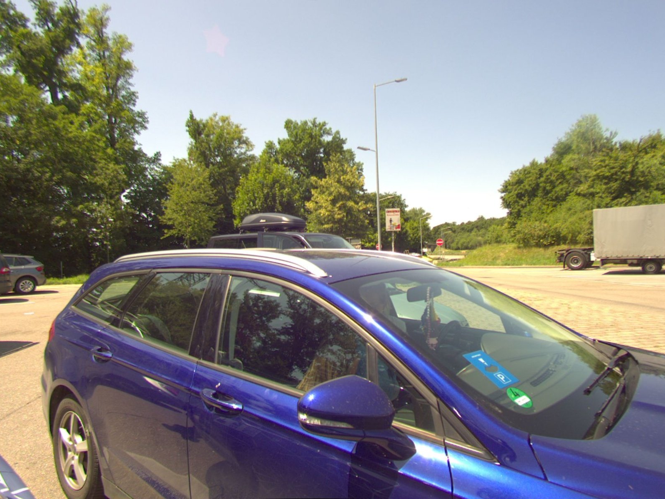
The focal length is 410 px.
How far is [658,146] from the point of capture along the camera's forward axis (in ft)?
131

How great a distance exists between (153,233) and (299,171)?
38315mm

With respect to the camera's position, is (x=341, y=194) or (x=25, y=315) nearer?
(x=25, y=315)

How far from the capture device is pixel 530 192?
4712 centimetres

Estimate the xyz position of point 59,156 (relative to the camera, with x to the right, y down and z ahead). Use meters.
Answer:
(-17.11, -5.63, 25.20)

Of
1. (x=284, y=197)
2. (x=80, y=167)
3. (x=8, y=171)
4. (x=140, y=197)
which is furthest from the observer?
(x=140, y=197)

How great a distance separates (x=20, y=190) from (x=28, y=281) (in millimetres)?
13378

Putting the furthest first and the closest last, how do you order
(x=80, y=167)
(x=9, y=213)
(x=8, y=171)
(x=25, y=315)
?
1. (x=80, y=167)
2. (x=9, y=213)
3. (x=8, y=171)
4. (x=25, y=315)

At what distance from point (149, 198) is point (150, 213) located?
5.66ft

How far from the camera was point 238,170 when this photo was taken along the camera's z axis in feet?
159

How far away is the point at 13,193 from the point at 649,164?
48896 millimetres

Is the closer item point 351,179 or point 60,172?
point 351,179

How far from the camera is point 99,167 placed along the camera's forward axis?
28.8 meters

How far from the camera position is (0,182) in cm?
2325

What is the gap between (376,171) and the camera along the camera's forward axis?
89.4 feet

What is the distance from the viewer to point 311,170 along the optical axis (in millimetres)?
70932

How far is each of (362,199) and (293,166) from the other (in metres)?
49.7

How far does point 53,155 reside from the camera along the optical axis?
93.9 ft

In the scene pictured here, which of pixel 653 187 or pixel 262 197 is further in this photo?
pixel 653 187

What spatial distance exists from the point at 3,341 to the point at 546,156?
54.9 m

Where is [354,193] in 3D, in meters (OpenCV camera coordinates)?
(1.29, -3.25, 24.85)

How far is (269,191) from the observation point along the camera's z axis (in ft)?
113

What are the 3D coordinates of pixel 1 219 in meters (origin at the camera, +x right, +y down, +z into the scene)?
(-20.79, -1.82, 25.20)
